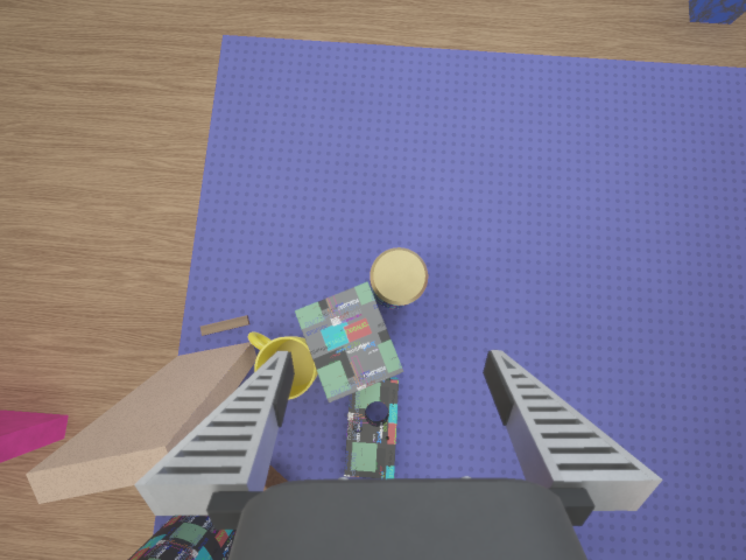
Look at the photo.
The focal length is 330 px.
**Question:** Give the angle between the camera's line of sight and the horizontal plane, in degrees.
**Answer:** About 83°

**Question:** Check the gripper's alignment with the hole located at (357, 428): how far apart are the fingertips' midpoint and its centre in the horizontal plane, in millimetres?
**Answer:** About 127 mm

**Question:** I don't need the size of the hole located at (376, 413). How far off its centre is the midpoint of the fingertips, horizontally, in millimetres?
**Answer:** About 105 mm

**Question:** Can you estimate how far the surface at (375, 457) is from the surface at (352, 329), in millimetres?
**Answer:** About 255 mm

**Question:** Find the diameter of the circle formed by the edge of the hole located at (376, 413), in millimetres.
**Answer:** About 33 mm

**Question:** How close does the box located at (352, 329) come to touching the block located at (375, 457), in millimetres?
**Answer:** About 12 mm

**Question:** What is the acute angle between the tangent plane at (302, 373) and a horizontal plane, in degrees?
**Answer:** About 0°

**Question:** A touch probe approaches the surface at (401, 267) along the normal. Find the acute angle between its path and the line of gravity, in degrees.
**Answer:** About 0°

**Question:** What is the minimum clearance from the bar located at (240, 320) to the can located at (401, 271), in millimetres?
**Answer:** About 184 mm

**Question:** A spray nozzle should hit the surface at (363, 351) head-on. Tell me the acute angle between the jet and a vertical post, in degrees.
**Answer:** About 0°

